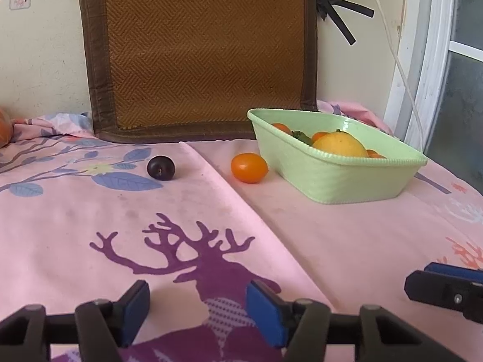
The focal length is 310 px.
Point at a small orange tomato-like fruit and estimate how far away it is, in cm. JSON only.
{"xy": [248, 167], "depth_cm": 28.7}
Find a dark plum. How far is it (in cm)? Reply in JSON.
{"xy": [160, 167], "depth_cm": 28.3}
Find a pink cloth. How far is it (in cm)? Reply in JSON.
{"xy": [29, 261], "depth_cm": 18.0}
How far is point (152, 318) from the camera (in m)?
0.156
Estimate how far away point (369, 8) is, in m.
0.466
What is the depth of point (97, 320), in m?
0.087
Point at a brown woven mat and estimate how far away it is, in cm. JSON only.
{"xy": [199, 38], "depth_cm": 41.8}
